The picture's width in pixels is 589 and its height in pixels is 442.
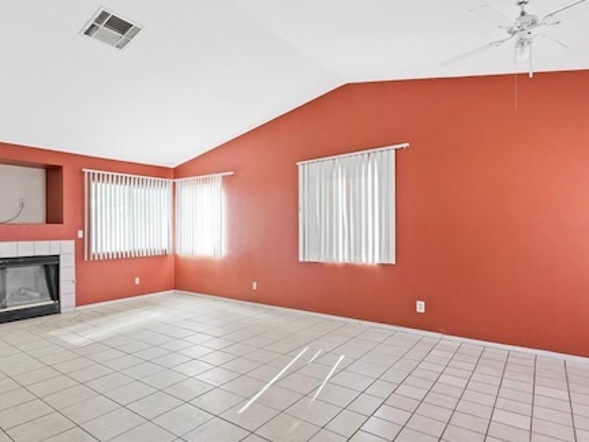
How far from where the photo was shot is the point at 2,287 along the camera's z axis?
15.4 feet

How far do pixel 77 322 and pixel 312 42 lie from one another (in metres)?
4.68

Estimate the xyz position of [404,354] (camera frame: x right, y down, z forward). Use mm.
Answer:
(1123, 1392, 3953)

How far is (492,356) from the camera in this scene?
3950 millimetres

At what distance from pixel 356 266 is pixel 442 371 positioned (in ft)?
5.97

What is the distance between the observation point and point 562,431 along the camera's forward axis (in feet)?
8.43

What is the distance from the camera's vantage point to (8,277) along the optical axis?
15.7 feet

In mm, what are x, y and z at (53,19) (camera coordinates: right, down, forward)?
(-2034, -1693, 2942)

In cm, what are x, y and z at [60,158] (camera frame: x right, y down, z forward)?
(-361, -95, 535)

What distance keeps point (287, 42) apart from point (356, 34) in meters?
0.77

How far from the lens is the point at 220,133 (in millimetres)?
6019

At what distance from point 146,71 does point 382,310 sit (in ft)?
13.2

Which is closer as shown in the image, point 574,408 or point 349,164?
point 574,408

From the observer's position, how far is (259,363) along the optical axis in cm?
356

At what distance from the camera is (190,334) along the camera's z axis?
4.44m

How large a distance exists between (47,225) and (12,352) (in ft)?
7.26

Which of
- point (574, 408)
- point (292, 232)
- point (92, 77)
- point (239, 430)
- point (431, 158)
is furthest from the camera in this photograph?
point (292, 232)

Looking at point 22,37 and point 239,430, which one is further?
point 22,37

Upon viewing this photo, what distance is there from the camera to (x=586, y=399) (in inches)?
121

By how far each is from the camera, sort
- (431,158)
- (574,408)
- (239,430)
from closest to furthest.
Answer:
(239,430), (574,408), (431,158)

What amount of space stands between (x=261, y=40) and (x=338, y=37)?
79 centimetres

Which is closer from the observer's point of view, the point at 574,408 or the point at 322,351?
the point at 574,408

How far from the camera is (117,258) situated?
6144 mm
